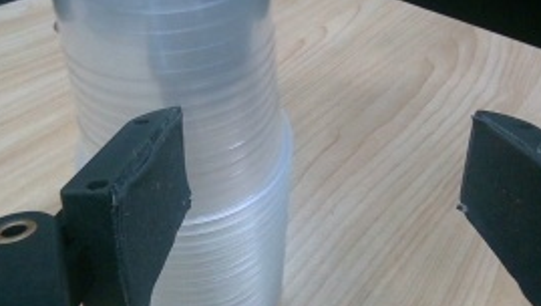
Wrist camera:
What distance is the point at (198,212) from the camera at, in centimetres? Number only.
12.7
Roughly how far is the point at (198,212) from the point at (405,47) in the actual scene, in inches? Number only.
12.1
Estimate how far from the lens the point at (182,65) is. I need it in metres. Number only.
0.102
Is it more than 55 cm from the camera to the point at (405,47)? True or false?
False
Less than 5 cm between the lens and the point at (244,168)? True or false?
False
